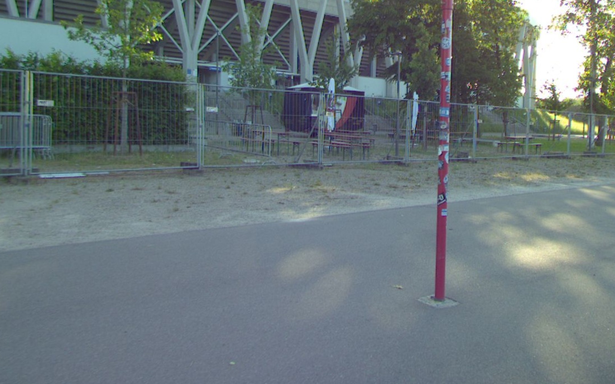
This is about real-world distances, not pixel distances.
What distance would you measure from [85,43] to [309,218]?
1328 centimetres

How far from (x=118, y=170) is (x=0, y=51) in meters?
7.18

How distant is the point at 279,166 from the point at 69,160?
513 cm

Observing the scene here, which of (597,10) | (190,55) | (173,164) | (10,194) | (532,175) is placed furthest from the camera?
(190,55)

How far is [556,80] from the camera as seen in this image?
45.2m

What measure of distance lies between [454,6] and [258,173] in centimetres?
885

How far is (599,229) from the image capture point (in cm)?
750

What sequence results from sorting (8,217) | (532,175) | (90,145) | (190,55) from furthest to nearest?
(190,55) → (90,145) → (532,175) → (8,217)

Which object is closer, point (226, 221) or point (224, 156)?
point (226, 221)

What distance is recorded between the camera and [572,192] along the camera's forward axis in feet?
37.9

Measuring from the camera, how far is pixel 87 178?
10950mm

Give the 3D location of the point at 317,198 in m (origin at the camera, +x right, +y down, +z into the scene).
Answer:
(0.18, 0.10, 9.27)

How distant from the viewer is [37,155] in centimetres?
1400

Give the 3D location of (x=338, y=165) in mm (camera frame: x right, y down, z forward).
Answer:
(843, -686, 14961)

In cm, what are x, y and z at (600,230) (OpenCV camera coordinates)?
(393, 50, 739)

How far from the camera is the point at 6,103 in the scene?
15211 millimetres

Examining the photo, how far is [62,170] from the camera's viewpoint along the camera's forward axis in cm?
1210

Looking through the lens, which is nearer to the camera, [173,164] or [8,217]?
[8,217]

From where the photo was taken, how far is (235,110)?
170 ft

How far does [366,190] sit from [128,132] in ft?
32.0

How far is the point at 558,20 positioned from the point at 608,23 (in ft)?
26.1

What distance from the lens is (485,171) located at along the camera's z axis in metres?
15.4

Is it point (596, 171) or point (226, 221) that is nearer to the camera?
point (226, 221)
